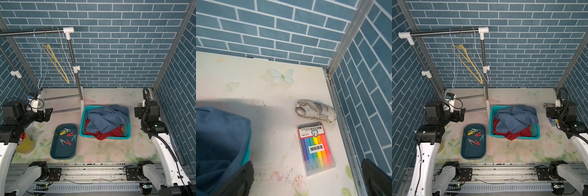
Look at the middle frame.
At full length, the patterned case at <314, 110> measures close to 6.4in.
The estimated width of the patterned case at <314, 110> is 2.7in.
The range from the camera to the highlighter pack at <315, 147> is 14.0in.
